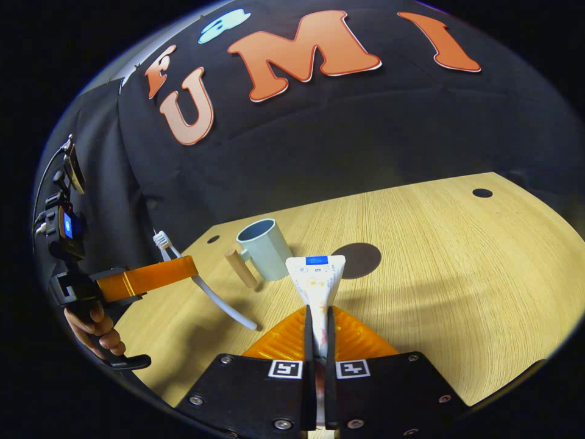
How far does the camera sit from the spot at pixel <358, 175>? A rough figure will do.

46 centimeters.

Which is nearest the camera out of the spot at pixel <251, 202> and the spot at pixel <446, 178>?

The spot at pixel <446, 178>.

depth from camera for the spot at pixel <210, 274>
A rough figure will do.

41 centimeters.

What depth does the camera see the spot at pixel <181, 305> at? A rough figure will do.

33 centimeters.

The spot at pixel <343, 164> from the spot at pixel <181, 305>, distance? A rough figure will do.

53 centimeters.

how far is it the spot at pixel <191, 342> to the spot at pixel <446, 178>
A rough figure will do.

70 centimeters.

Please report the distance between the lens and the spot at pixel <343, 164>. A rough figure will do.

46 centimeters.

